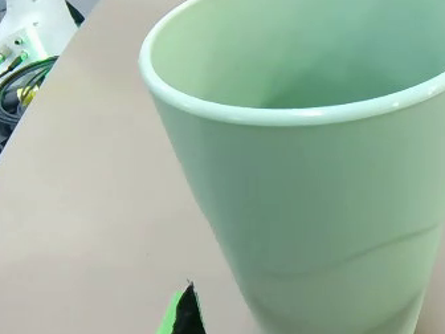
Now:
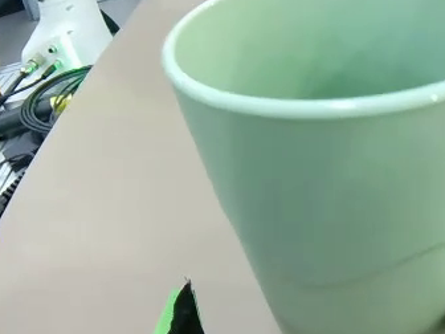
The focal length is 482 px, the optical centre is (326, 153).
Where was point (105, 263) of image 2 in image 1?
[78, 253]
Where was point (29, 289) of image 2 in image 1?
[5, 281]
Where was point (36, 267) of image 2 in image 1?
[11, 258]
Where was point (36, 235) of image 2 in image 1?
[9, 227]
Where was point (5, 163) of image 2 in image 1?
out of view
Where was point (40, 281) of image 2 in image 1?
[15, 273]
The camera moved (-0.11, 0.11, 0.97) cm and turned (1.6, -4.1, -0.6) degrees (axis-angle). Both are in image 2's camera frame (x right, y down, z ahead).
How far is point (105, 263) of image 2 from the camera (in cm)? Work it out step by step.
Same point in image 1: (78, 253)
Lens distortion: too large to triangulate
Estimated depth ~ 26.5 cm
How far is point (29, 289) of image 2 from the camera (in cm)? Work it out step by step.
Same point in image 1: (5, 281)
Lens distortion: too large to triangulate
Estimated depth ~ 25.1 cm
